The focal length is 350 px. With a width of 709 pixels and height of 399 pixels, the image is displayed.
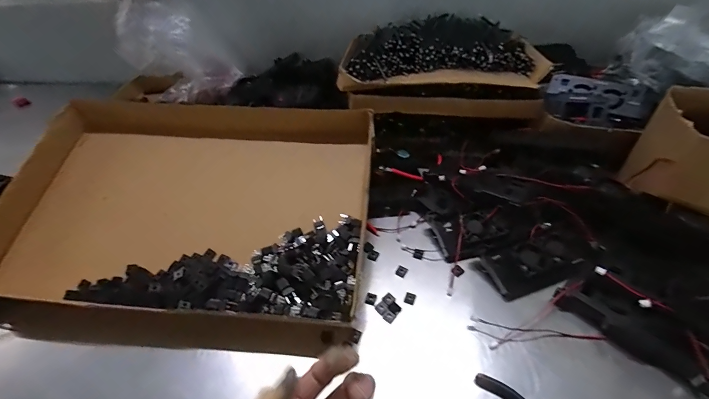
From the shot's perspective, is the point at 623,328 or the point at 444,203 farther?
the point at 444,203

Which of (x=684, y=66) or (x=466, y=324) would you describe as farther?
(x=684, y=66)

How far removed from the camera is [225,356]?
0.40 m

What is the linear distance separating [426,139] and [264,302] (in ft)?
1.24

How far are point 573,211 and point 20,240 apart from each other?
0.78 m

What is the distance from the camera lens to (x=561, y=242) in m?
0.45

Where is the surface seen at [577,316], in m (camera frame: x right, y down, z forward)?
(0.260, 0.136, 0.403)

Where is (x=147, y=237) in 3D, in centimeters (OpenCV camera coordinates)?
(-36.8, 6.8, 61.3)

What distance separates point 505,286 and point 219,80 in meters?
0.67

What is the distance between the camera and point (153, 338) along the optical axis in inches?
17.39

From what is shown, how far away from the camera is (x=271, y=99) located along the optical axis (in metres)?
0.74

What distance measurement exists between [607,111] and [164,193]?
752 millimetres

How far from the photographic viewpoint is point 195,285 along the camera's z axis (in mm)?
447

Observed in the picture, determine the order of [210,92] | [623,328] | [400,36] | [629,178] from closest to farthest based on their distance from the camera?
[623,328] < [629,178] < [400,36] < [210,92]

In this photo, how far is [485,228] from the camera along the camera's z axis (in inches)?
18.57

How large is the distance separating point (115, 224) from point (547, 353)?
0.65 metres

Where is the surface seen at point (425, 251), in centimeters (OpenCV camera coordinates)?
(10.0, 7.4, 48.9)

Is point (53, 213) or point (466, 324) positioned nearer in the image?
point (466, 324)

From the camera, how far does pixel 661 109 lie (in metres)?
0.47

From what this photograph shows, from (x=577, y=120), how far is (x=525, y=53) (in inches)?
5.48

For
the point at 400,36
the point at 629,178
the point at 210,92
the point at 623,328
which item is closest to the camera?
the point at 623,328

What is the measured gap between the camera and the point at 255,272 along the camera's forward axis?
1.486ft

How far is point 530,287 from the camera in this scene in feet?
1.41
